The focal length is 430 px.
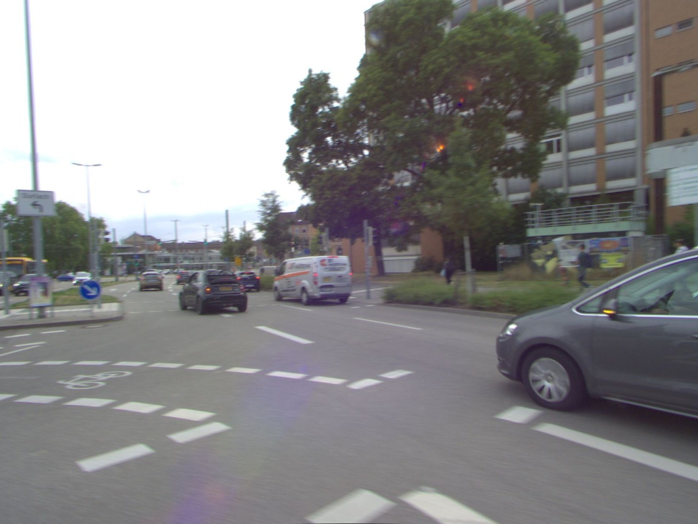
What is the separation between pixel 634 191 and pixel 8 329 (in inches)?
1978

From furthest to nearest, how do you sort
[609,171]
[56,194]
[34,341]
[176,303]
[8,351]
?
[609,171]
[176,303]
[56,194]
[34,341]
[8,351]

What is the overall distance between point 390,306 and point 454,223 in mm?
4127

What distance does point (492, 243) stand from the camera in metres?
31.2

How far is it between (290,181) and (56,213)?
924 inches

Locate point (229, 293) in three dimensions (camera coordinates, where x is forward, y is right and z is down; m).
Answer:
(14.48, -4.05, 1.01)

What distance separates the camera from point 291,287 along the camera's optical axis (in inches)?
741

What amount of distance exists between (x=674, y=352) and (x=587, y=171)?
4898cm

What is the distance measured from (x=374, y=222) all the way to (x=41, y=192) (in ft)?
82.6

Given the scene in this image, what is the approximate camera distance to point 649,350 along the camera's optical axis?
12.2ft

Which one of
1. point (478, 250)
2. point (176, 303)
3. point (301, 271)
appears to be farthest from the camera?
point (478, 250)

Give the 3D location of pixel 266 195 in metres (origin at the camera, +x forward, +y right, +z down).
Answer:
(30.90, -5.98, -4.59)

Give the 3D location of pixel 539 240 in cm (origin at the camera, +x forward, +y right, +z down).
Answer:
(2276, 1010, -107)

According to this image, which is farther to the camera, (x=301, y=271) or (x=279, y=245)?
(x=279, y=245)

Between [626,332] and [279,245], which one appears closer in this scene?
[626,332]

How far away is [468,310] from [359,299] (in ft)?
23.2

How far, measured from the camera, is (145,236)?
2600 inches

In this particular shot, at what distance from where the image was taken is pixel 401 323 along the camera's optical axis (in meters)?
11.5

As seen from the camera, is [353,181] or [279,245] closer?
[353,181]

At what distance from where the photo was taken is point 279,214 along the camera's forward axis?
29869mm

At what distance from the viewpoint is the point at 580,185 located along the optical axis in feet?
152

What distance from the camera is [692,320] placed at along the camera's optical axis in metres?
3.52

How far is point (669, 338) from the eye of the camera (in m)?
3.62
